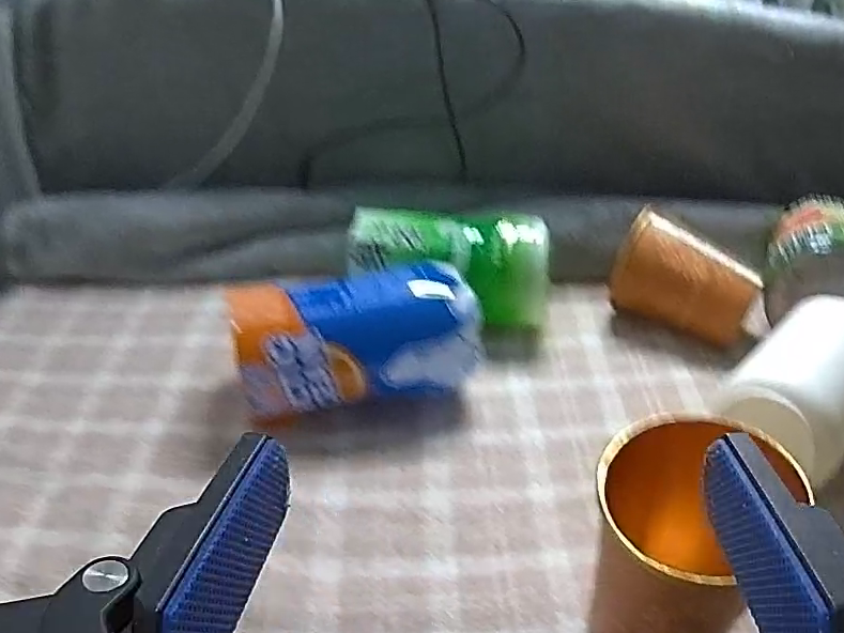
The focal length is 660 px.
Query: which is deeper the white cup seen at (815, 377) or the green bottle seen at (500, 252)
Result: green bottle
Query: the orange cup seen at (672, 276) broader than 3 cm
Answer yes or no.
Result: yes
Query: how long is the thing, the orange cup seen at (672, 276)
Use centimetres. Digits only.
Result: 8.6
